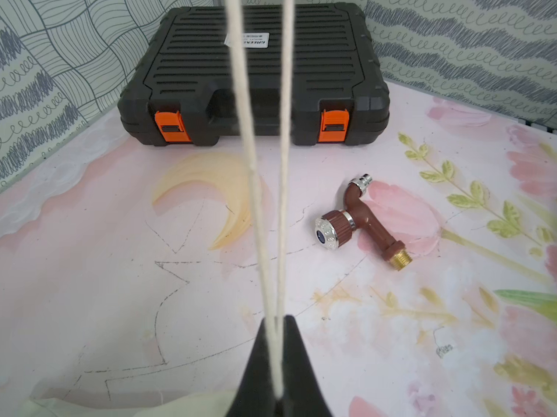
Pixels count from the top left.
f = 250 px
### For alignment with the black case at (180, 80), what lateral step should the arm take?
Left: 135 millimeters.

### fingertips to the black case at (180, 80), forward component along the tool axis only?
Roughly 310 millimeters.

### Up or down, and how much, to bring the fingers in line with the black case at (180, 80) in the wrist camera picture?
Up: 60 millimeters.

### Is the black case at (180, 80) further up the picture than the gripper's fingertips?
Yes.

